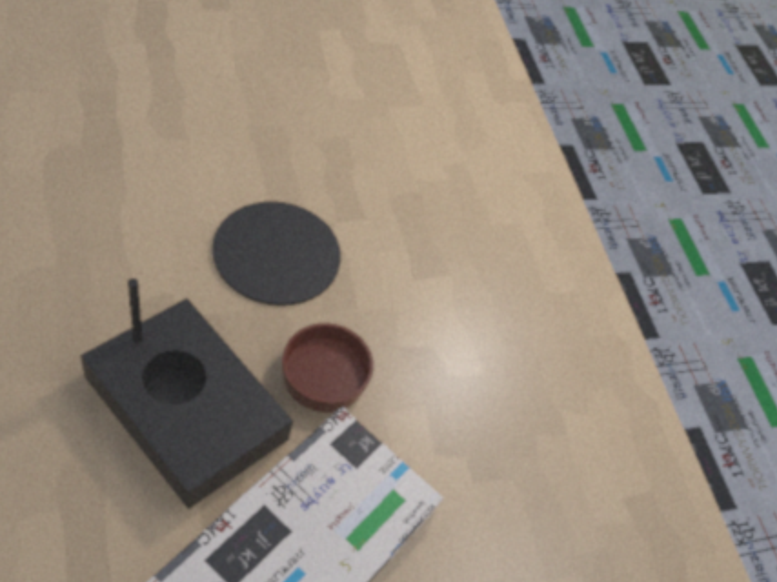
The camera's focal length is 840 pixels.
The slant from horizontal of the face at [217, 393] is 0 degrees.
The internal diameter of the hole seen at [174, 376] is 3.6 centimetres.
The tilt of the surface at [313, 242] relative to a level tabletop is 0 degrees.
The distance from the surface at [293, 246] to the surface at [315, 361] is 9.4 centimetres.
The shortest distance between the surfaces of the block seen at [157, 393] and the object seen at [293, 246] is 3.9 centimetres.
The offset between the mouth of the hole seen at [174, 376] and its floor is 2.4 centimetres.
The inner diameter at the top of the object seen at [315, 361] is 5.4 centimetres.
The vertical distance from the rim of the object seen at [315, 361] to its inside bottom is 1.3 centimetres.
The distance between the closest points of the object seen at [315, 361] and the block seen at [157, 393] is 1.8 centimetres.
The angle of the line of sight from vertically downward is 37 degrees.
